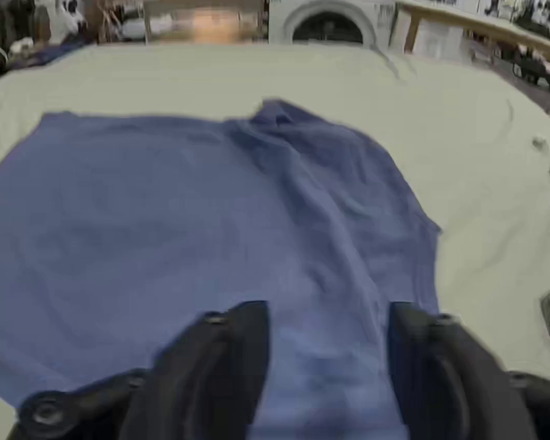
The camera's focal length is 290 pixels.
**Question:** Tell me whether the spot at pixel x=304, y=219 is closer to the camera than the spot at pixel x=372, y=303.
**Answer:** No.

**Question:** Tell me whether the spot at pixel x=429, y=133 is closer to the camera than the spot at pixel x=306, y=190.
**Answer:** No.

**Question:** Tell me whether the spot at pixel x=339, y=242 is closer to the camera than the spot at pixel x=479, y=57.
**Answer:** Yes.

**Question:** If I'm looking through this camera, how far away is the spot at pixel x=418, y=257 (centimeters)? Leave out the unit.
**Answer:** 25.4

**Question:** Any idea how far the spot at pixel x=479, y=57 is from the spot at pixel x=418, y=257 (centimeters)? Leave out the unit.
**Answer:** 478.2

